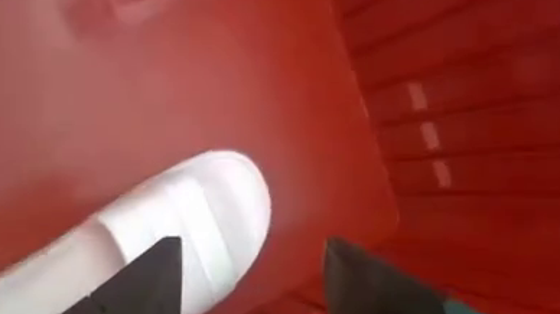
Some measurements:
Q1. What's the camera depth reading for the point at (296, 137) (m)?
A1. 0.399 metres

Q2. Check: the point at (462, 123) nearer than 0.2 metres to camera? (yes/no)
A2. no

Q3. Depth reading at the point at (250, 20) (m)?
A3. 0.388 metres

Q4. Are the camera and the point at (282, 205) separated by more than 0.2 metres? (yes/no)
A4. yes

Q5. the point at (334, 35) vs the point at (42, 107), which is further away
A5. the point at (334, 35)

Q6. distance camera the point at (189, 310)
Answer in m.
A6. 0.286 metres

